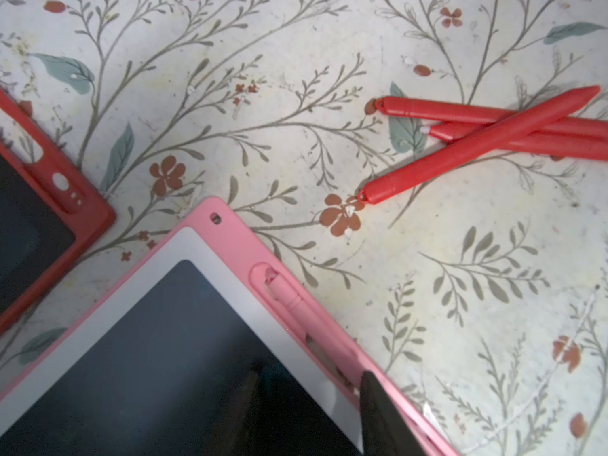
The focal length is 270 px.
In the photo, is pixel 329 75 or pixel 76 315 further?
pixel 329 75

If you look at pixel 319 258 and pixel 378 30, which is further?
pixel 378 30

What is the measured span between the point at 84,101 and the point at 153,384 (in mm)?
114

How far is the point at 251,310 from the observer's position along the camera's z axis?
0.102 m

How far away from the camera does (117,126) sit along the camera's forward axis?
0.388ft

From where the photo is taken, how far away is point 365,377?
89 mm

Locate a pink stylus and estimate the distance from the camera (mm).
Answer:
(288, 300), 105 mm

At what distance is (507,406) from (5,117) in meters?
0.232

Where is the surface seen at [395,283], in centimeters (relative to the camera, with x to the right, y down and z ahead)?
(3.7, 2.1, 11.0)

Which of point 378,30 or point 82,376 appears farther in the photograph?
point 378,30

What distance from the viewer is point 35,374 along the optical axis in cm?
9.7

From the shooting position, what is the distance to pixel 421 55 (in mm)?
130

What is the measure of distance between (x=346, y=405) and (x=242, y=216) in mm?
78

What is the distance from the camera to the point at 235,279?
10.4 centimetres

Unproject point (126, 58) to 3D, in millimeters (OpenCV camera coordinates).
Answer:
(-80, -72, 124)

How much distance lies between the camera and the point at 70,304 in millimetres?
105

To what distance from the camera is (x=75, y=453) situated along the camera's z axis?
0.092 meters

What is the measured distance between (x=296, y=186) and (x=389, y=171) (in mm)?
41
